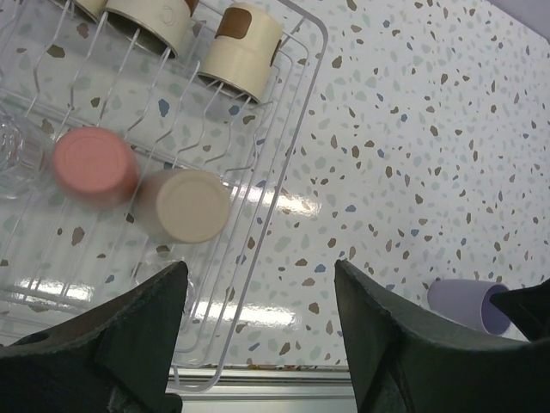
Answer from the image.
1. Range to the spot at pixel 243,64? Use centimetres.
34.2 cm.
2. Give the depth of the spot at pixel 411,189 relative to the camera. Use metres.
It's about 0.562 m away.
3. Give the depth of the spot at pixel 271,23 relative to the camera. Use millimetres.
Roughly 348 mm from the viewpoint.
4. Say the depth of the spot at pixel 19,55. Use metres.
The depth is 0.348 m.
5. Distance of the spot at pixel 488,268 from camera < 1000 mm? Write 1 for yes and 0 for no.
1
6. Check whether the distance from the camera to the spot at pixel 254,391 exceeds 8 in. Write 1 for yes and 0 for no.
1
